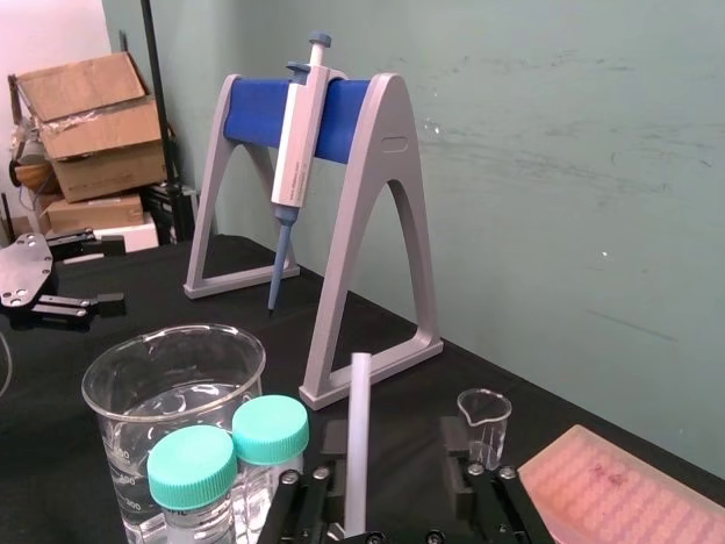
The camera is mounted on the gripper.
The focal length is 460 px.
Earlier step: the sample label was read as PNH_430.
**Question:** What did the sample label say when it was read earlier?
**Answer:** PNH_430

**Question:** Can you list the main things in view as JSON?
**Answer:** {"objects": ["pipette", "pipette stand", "large glass beaker", "small glass beaker", "two clear bottles with teal caps", "pale rod", "pink tip box", "cardboard boxes", "black tabletop", "robot gripper"]}

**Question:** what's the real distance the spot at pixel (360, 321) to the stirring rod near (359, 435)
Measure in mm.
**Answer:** 387 mm.

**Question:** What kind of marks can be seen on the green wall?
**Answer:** Dark scuffs and scratches

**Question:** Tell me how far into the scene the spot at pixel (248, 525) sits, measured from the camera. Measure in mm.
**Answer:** 203 mm.

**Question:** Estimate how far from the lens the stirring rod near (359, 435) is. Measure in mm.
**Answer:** 169 mm.

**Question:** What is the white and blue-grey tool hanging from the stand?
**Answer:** A pipette

